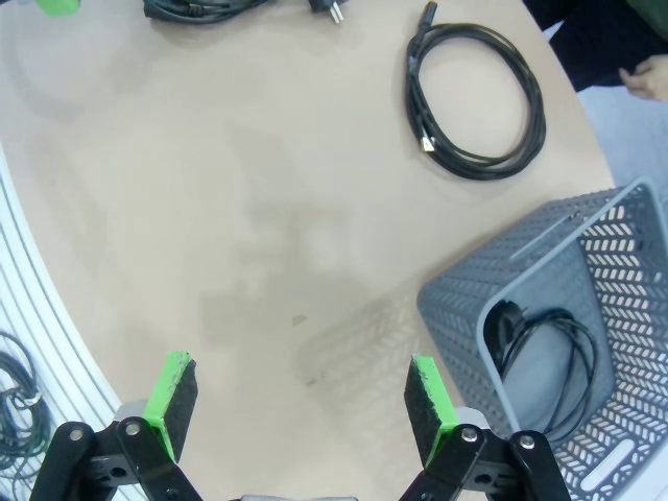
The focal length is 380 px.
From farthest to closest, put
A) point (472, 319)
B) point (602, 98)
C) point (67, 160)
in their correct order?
point (602, 98) → point (67, 160) → point (472, 319)

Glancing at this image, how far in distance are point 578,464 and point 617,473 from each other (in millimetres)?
54

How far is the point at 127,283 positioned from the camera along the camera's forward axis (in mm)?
298

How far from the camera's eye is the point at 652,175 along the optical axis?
144.4 centimetres

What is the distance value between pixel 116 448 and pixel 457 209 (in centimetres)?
32.8

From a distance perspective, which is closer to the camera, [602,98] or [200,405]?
[200,405]

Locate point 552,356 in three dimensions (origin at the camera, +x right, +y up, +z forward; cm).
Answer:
(24.3, -10.8, 36.3)

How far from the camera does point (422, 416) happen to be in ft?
0.35

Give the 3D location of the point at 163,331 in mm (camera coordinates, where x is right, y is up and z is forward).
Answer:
(-149, -64, 305)

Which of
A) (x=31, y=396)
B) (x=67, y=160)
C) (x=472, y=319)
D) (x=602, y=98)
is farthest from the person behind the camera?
(x=602, y=98)

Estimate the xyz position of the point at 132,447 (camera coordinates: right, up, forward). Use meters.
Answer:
(-0.048, -0.045, 0.073)

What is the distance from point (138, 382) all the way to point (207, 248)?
0.465ft

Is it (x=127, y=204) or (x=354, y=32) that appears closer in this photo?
(x=127, y=204)

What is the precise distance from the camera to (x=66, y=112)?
0.28 m

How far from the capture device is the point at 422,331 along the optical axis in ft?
1.12

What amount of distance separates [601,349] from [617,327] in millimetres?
40

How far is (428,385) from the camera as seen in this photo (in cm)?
10.9

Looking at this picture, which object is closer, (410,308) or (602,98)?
(410,308)

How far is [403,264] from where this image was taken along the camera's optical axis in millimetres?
334

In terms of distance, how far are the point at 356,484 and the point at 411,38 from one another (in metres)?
0.45

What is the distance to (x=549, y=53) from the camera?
13.78 inches

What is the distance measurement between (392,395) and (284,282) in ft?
0.48

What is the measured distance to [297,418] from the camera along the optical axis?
0.33 metres
